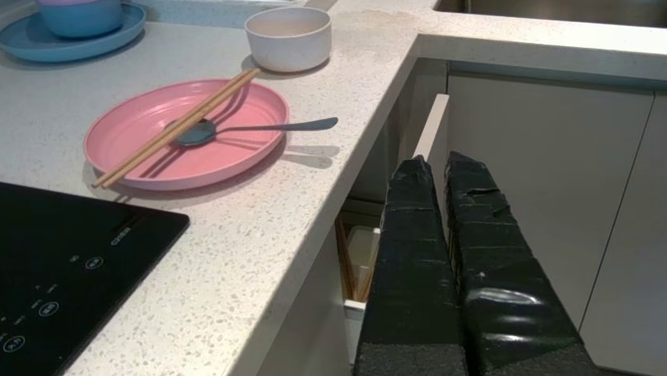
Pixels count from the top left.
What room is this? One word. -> Kitchen
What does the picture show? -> A gripper with black-taped fingers is beside a speckled white counter holding a pink plate with chopsticks and a spoon, a white bowl, blue dishes and a black cooktop, with an open drawer below.
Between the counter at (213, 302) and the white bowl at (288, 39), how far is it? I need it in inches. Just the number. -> 14.7
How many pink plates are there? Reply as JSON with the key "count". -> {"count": 1}
